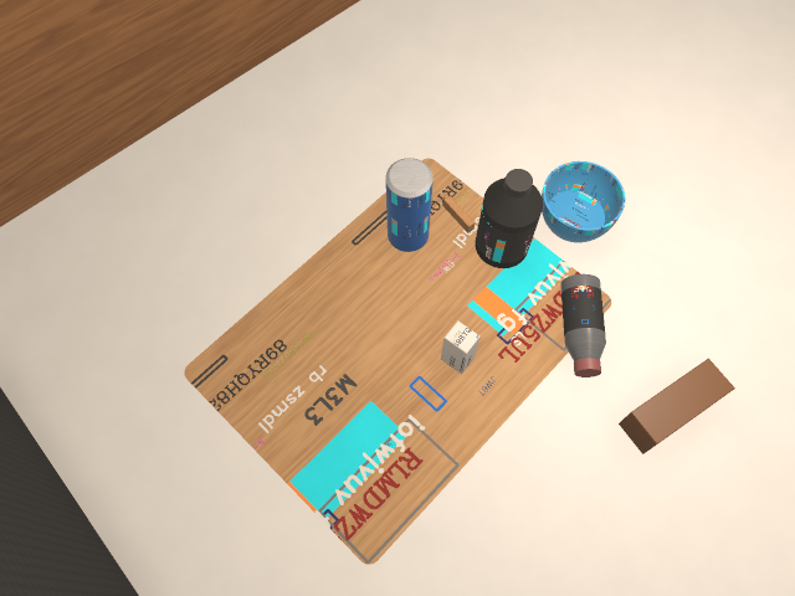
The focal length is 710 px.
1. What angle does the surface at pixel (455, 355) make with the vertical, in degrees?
0
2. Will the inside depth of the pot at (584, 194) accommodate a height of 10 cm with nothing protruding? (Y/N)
N
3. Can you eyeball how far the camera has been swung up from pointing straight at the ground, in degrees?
25
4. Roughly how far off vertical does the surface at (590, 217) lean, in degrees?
90
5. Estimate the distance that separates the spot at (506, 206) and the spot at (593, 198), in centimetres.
20
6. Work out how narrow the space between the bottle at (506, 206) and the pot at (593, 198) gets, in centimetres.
2
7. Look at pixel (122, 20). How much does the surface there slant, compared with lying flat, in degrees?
90
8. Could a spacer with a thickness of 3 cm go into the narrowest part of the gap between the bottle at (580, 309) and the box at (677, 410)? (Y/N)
Y
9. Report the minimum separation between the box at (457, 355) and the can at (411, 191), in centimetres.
13
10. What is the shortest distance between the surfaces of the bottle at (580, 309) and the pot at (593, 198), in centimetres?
6
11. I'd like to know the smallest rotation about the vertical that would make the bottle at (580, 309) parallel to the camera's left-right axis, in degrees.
88
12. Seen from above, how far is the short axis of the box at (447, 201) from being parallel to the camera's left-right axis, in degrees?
37
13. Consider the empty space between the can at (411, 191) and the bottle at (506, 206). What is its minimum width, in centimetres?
6
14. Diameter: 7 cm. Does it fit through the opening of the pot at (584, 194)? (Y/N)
Y
